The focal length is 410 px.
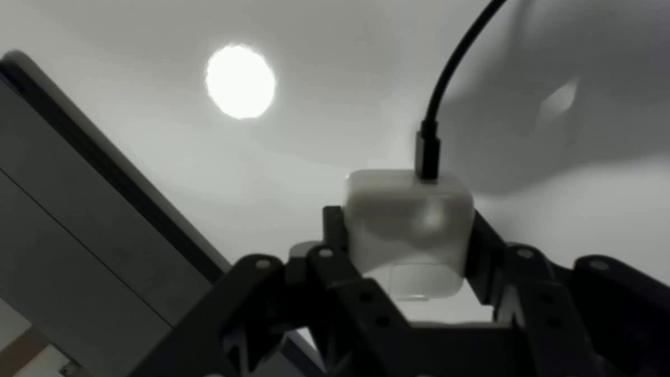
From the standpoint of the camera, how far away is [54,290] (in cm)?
33.1

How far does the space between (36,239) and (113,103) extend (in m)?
0.144

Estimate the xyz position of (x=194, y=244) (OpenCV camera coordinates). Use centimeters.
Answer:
(-9.6, 3.8, 28.0)

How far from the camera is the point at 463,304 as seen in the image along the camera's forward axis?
244 millimetres

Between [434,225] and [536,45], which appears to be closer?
[434,225]

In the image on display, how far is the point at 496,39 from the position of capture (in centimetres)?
16.8

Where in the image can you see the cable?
(457,52)

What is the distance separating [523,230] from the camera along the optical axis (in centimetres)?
20.9

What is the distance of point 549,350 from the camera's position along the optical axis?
78 mm

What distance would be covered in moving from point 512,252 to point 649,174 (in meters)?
0.099

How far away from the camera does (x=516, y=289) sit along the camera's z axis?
10.1cm

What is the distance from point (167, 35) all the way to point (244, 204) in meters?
0.102

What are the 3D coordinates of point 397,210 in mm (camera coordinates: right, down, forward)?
(21, 7, 141)

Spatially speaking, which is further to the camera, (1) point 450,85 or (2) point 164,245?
(2) point 164,245

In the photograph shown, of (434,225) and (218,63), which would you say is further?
(218,63)

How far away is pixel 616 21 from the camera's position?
0.155 meters

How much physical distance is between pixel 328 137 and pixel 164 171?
0.371ft

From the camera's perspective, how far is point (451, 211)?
14.1 cm
